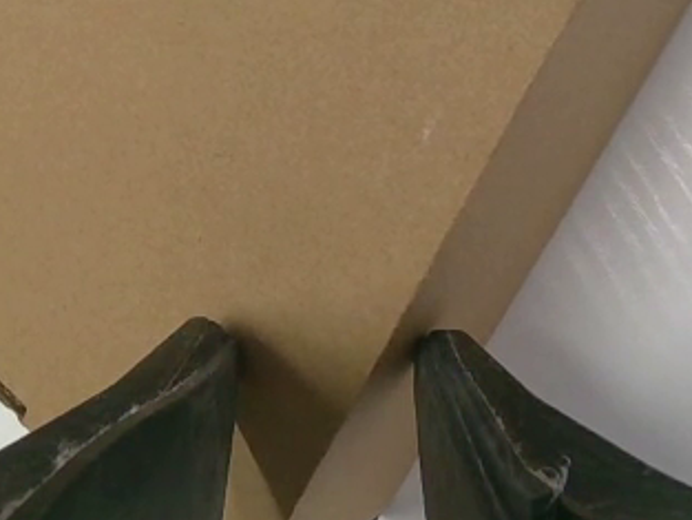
- Figure out whether pixel column 244, row 390 or pixel column 211, row 370 is nearer the camera.
- pixel column 211, row 370
- Tell me the distance between the camera and pixel column 166, row 408. Round it.
- approximately 10 cm
- Compute the depth of pixel column 655, row 173 in camera coordinates. Round it.
- approximately 17 cm
- What depth does the camera see pixel column 469, row 266 at? Round it.
- approximately 15 cm
- Is it pixel column 100, row 516 or pixel column 460, row 184 that's farther from the camera?
- pixel column 460, row 184
